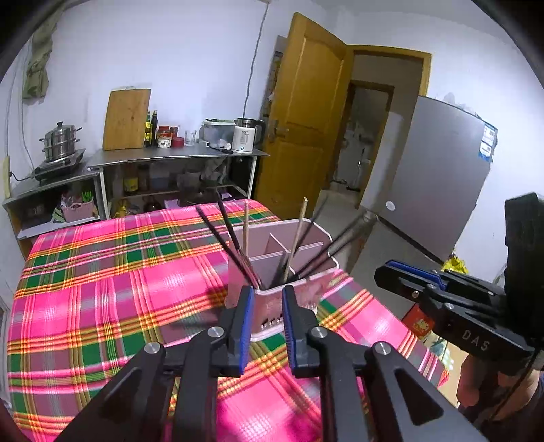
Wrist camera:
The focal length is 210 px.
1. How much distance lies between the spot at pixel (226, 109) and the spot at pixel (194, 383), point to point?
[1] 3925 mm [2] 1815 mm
2
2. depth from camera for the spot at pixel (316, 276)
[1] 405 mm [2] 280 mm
2
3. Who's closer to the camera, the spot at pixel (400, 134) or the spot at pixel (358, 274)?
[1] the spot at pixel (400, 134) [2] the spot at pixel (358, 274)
2
